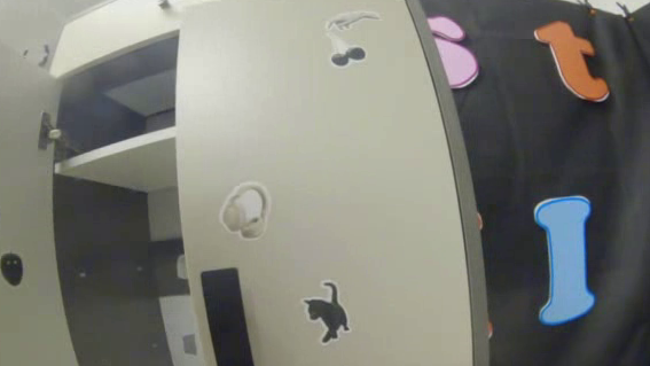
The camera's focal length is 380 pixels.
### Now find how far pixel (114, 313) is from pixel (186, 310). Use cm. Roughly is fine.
18 centimetres

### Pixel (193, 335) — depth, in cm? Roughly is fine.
62 centimetres

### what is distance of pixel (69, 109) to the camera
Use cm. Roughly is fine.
44 centimetres

